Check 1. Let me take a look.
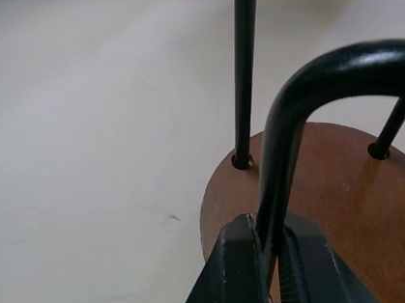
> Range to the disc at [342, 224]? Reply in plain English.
5.7 inches.
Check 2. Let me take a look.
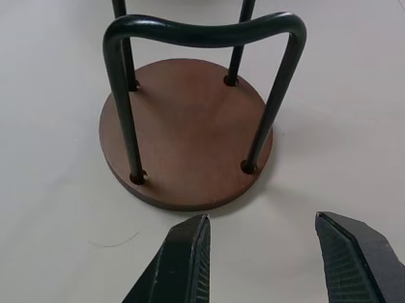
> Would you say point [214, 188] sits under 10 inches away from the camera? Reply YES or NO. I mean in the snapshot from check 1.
YES
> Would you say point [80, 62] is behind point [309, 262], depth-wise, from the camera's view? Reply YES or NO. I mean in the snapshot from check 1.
YES
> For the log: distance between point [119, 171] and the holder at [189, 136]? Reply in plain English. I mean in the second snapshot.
I get 1.8 inches.
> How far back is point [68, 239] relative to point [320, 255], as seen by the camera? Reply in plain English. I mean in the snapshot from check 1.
Point [68, 239] sits 3.5 inches further back.
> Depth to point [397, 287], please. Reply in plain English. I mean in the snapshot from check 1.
Roughly 5.1 inches.
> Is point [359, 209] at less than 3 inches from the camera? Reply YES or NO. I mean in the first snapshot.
NO
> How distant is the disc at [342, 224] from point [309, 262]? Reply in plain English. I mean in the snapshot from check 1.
My estimate is 3.4 inches.
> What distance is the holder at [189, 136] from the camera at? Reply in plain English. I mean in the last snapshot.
The depth is 8.9 inches.
